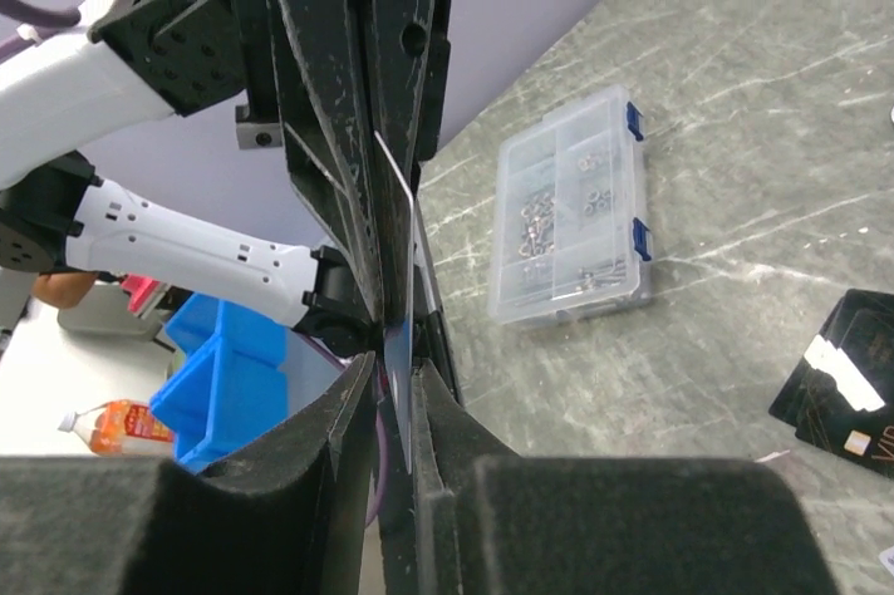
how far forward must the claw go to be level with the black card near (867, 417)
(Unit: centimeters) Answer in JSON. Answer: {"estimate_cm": 5.9}
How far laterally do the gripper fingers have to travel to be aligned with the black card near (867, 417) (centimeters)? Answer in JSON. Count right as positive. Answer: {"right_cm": 25.3}
